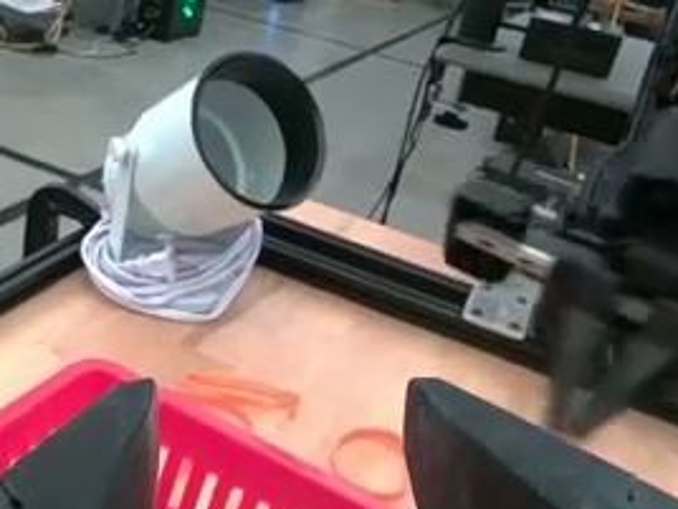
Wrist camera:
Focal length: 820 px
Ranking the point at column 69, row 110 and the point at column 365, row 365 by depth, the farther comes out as the point at column 69, row 110.
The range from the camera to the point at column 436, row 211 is 114 inches.
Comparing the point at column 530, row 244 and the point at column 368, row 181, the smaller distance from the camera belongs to the point at column 530, row 244.
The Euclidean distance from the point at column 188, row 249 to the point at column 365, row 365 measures 6 inches.
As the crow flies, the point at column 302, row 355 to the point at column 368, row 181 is 110 inches.
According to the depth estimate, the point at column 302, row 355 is 23 inches from the camera.
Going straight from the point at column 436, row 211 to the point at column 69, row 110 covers 66 inches.
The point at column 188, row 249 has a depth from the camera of 24 inches.
